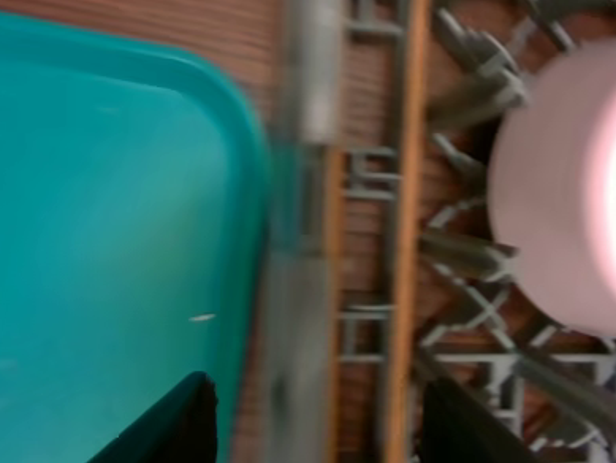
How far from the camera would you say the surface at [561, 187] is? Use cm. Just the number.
15.4

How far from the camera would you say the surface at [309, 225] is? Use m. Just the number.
0.128

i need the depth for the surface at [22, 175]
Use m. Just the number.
0.212

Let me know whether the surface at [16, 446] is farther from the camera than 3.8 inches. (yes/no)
Yes

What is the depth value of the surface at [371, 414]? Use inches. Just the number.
9.1

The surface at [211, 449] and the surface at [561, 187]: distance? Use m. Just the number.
0.123

